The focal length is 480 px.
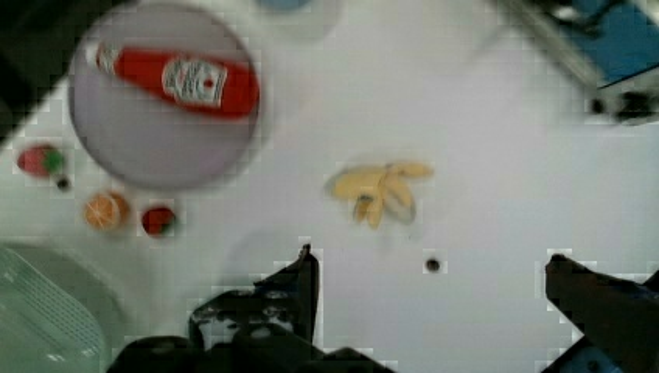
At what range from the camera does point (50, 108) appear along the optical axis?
58.7 cm

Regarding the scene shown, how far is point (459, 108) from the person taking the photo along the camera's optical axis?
617mm

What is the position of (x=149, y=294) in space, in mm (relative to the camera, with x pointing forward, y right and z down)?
(588, -228, 138)

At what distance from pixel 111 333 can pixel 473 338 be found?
0.442 metres

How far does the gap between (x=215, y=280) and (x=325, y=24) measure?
348 millimetres

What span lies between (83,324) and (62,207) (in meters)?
0.142

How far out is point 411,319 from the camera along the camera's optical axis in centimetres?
59.9

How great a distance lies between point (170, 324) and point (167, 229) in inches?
4.57

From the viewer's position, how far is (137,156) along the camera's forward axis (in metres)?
0.580

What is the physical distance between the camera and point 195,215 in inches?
23.23

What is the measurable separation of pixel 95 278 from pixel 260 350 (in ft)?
1.872

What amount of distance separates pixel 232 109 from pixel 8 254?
1.020 ft

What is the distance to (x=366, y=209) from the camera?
598 millimetres

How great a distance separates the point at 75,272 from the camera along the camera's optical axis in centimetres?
58.1

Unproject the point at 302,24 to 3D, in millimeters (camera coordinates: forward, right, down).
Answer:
(599, -43, -196)

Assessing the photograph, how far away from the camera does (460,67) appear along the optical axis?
62.0 cm

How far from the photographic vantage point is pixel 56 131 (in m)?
0.587

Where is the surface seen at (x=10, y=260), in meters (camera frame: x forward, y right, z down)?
(0.561, -0.382, 0.092)
